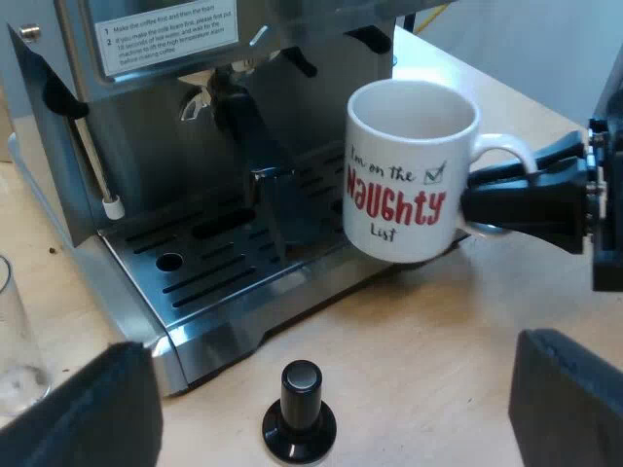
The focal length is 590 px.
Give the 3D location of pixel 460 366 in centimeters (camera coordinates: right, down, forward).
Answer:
(10.7, 8.9, 44.7)

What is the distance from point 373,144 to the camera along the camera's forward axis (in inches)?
13.30

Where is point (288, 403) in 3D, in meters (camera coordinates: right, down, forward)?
(-0.019, 0.094, 0.357)

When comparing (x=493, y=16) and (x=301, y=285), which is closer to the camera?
(x=301, y=285)

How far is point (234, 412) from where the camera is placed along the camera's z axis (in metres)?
0.408

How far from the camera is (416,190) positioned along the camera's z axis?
0.348m

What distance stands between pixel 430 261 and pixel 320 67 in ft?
0.631

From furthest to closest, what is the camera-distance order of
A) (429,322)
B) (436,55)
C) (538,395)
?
(436,55)
(429,322)
(538,395)

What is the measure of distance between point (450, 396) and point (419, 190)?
0.545 feet

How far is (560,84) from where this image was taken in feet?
4.425

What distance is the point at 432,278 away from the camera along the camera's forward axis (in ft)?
1.678

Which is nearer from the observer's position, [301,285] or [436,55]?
[301,285]

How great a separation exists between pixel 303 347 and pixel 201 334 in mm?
92

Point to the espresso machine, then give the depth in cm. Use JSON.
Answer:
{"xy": [195, 146], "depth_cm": 45.0}

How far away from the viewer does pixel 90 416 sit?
0.290 ft

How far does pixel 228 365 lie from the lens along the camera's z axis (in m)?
0.434

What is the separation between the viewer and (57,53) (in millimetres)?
266

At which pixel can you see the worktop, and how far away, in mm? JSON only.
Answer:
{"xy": [438, 370], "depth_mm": 443}

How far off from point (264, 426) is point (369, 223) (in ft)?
0.500
